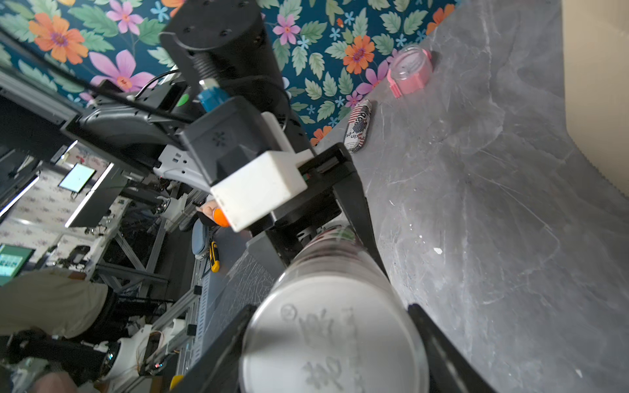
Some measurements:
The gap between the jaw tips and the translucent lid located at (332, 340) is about 2.6 cm.
